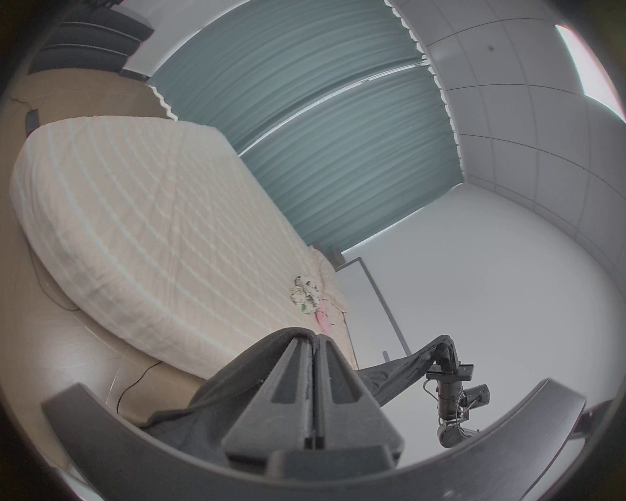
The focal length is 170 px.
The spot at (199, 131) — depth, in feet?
about 2.7 feet
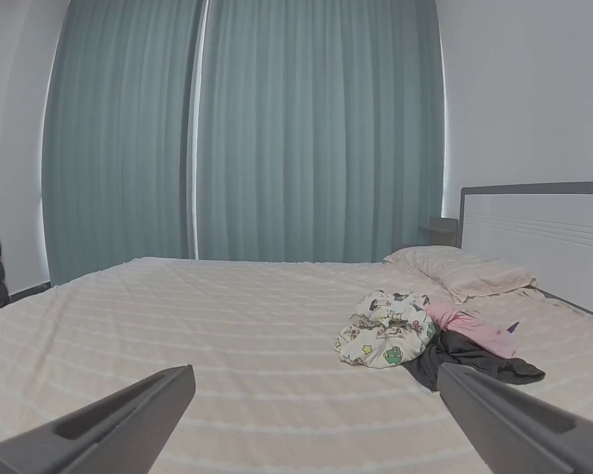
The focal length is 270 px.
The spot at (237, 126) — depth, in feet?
about 5.9 feet
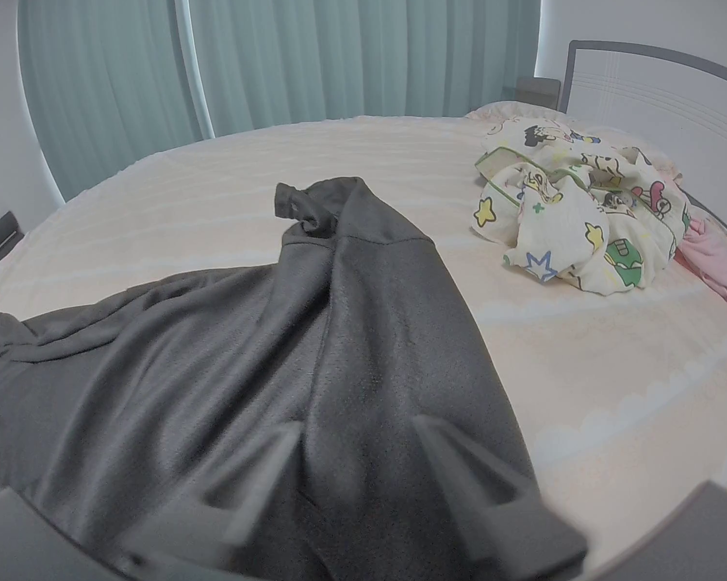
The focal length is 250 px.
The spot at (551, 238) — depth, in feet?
about 0.4 feet
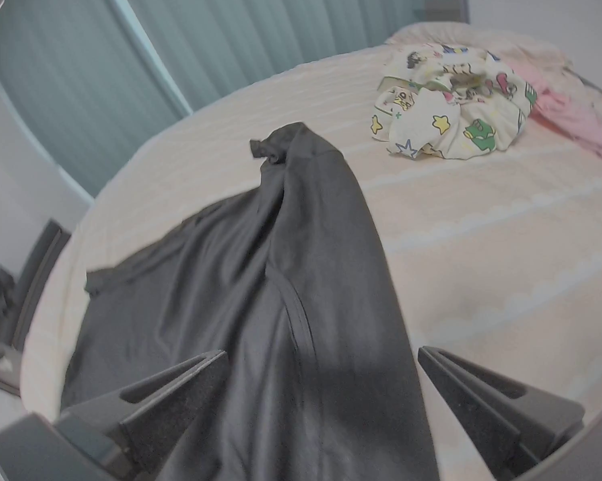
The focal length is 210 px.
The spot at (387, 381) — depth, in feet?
about 0.3 feet
